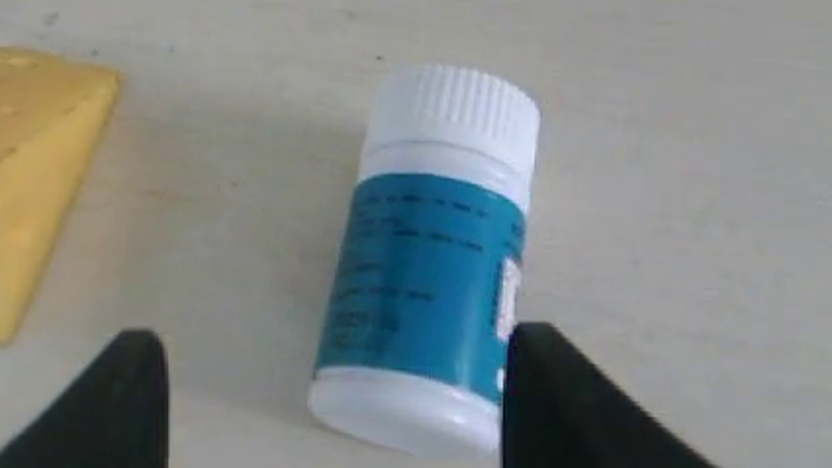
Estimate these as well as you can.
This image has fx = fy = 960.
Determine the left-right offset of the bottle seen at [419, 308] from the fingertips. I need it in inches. Estimate: 0.6 inches to the right.
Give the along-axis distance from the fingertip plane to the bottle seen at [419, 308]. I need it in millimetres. Something like 47 millimetres.
